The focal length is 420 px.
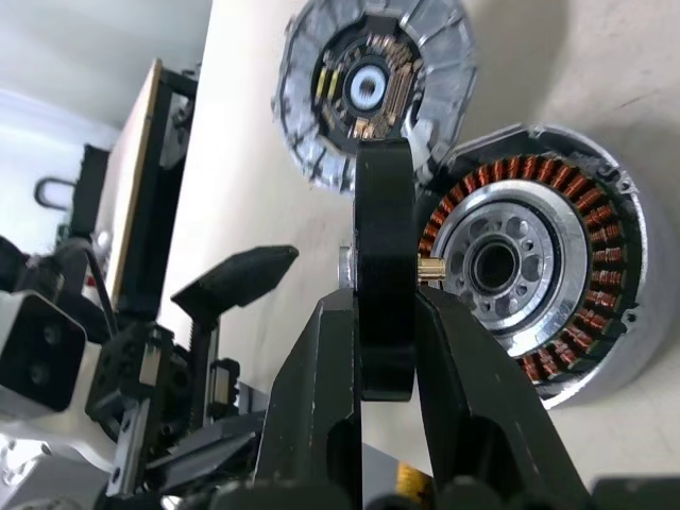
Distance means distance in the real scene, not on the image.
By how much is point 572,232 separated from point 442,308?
68mm

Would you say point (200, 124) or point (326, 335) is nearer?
point (326, 335)

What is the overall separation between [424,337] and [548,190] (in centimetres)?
7.9

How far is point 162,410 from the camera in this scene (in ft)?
0.608

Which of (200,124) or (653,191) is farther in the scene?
(200,124)

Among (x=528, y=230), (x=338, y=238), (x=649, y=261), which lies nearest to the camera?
(x=649, y=261)

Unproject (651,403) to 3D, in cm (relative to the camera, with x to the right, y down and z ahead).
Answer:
(9.4, 4.3, 12.3)

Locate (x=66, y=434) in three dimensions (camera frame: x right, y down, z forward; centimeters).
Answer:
(-12.5, 8.1, 19.2)

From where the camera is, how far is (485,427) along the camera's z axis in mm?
61

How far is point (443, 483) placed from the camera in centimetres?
6.9

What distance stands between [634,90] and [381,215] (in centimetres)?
11.1

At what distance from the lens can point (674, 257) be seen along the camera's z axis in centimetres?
11.9

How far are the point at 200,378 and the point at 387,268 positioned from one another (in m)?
0.161

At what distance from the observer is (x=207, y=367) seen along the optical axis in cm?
22.1

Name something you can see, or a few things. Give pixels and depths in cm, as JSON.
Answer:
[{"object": "motor housing", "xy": [531, 271], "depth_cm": 13.3}]

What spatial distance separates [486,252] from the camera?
0.490 feet

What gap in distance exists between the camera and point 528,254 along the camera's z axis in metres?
0.135

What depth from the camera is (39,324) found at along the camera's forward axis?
185 millimetres
